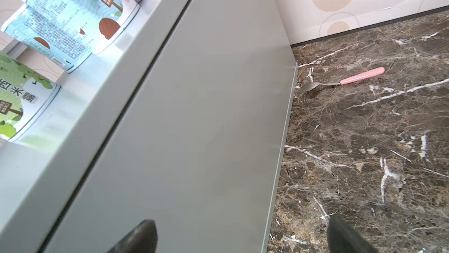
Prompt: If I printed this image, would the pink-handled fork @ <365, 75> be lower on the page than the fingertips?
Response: No.

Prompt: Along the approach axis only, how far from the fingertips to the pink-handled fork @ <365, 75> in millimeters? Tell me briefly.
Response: Estimated 338 mm.

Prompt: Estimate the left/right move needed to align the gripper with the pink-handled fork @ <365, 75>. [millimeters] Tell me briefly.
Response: 275 mm right, approximately.

